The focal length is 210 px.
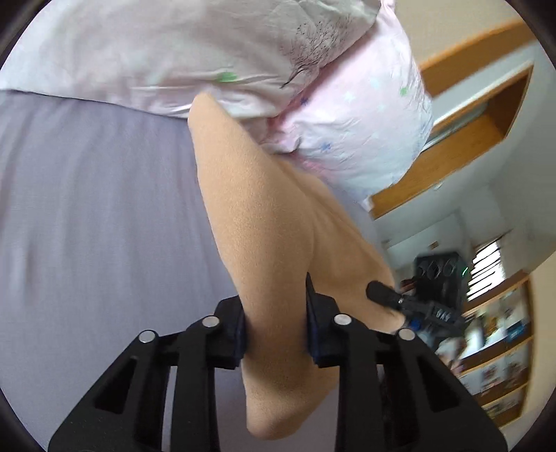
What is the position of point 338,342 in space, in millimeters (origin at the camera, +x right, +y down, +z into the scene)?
(22, 41, 70)

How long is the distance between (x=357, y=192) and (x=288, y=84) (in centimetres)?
42.0

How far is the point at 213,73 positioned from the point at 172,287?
0.697 feet

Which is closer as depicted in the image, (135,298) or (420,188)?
(135,298)

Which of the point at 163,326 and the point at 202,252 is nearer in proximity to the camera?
the point at 163,326

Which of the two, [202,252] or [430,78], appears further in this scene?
[430,78]

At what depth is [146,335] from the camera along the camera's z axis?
0.208ft

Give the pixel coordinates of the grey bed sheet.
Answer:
[87, 215]

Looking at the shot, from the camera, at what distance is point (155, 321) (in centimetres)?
10.8

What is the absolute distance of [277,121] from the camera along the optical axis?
1.109 ft

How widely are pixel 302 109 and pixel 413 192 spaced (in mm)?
1627

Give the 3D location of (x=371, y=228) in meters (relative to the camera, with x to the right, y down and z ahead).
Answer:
(0.279, -0.004, 0.602)

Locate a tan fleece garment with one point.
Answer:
(264, 222)

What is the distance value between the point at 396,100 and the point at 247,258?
1.432 ft

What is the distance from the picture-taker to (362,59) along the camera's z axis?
0.266m

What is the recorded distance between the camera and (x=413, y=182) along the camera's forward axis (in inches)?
60.73

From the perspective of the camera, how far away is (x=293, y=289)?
0.311ft

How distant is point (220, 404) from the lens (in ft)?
0.352

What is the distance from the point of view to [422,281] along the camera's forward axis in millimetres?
204
